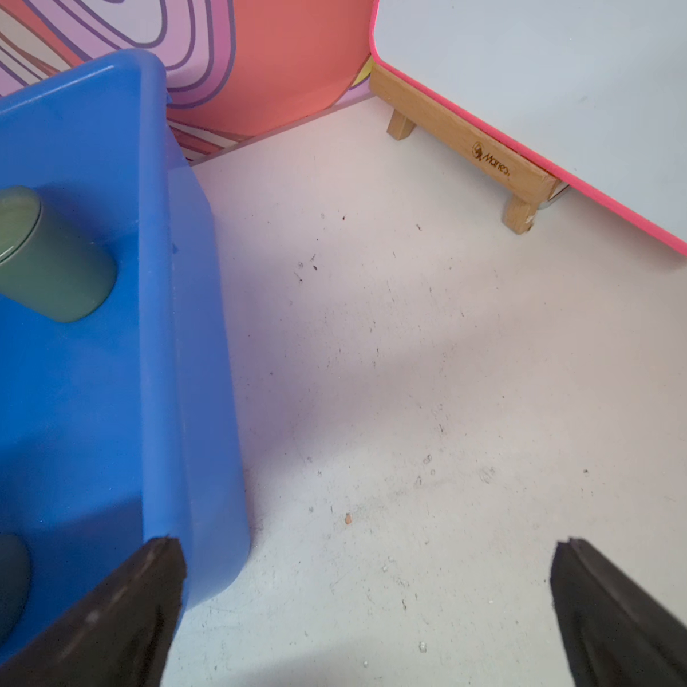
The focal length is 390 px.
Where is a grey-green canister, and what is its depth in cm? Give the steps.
Position in the image: (16, 247)
Edge pixels: (8, 298), (56, 211)
Size in the image = sqrt((56 - 8)^2 + (298 - 211)^2) = 99 px
Real size ≈ 7.9 cm
Distance = focal length * real size / size in the image = 390 * 7.9 / 99 = 31.1 cm
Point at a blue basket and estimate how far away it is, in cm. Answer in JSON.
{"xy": [20, 423], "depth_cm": 33.4}
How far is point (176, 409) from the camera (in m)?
0.174
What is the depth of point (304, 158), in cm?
40.2
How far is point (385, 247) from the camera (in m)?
0.337
